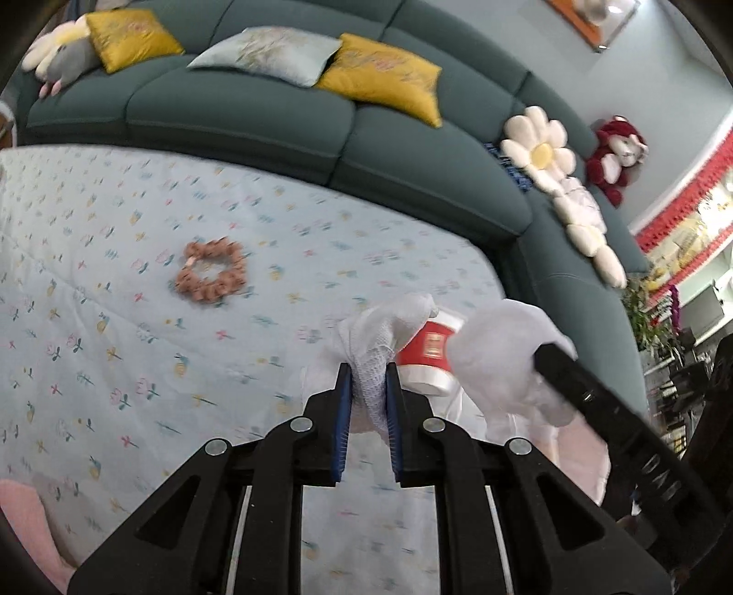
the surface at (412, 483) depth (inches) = 2.5
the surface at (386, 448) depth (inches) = 9.4
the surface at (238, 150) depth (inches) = 25.1
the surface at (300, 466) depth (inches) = 2.6
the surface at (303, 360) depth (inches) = 10.0
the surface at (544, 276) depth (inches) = 30.4
